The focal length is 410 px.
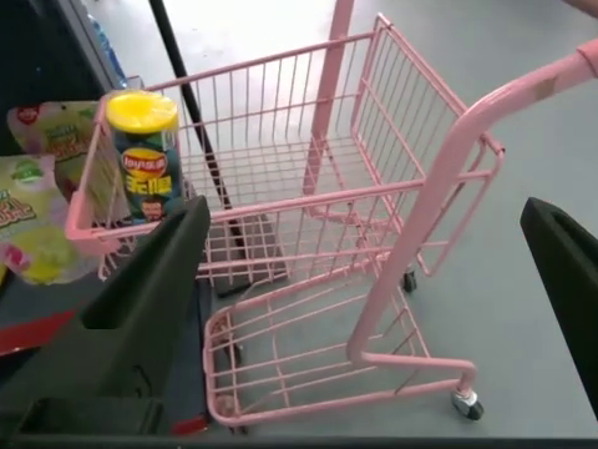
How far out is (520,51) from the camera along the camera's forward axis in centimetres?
214.2

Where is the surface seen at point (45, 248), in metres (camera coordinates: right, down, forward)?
(-0.372, 0.036, 0.636)

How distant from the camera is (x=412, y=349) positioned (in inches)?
42.54

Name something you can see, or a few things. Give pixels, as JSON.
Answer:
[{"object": "pink cart", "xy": [484, 137]}]

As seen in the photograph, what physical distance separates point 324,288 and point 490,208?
69.2cm

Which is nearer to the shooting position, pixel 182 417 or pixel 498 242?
pixel 182 417

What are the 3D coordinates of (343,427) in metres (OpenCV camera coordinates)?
(0.110, 0.500, 1.005)

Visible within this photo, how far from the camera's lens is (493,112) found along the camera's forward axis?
13.74 inches

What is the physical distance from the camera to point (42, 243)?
0.632 meters

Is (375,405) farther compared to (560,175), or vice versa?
(560,175)

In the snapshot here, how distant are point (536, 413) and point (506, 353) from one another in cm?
15.8

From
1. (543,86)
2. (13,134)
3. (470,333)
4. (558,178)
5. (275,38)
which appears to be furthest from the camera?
(275,38)

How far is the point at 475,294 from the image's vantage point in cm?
120.2

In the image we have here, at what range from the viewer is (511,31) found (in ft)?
7.548

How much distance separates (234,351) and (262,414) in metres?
0.201

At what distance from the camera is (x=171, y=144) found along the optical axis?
446mm

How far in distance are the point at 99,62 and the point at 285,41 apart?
1780 millimetres

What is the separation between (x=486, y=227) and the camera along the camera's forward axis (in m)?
1.357
